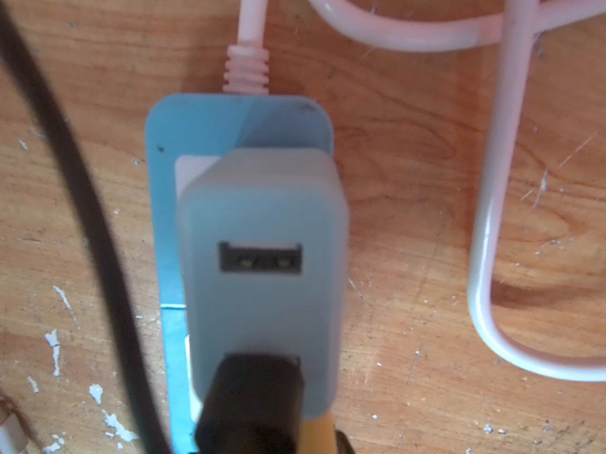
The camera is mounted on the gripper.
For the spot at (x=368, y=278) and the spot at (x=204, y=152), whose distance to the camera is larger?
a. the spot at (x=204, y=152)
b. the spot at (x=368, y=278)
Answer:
b
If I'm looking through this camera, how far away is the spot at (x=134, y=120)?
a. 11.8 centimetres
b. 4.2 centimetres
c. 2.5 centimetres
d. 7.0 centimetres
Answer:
a
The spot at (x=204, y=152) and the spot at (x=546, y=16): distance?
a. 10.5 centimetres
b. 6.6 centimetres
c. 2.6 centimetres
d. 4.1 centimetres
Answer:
a
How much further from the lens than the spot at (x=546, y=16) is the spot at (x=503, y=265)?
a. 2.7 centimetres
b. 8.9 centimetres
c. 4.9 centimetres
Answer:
a
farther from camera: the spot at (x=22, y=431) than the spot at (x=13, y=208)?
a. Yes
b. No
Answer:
a
